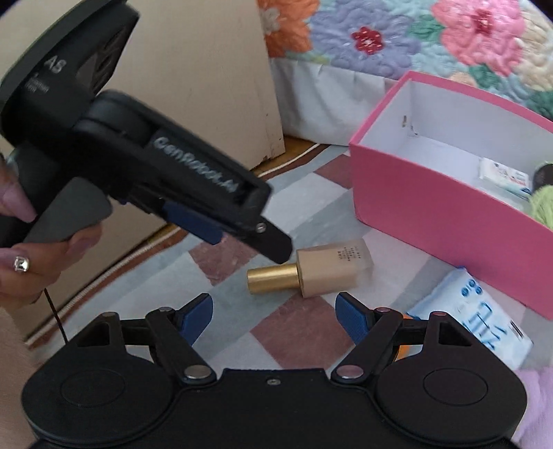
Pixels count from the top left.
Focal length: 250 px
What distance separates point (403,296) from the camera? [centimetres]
20.8 centimetres.
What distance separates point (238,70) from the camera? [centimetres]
27.8 centimetres.
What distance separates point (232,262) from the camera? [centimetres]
26.8 centimetres.
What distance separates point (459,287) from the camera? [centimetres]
18.0 centimetres.
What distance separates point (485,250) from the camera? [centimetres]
16.7 centimetres.
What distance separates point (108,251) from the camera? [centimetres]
28.8 centimetres.
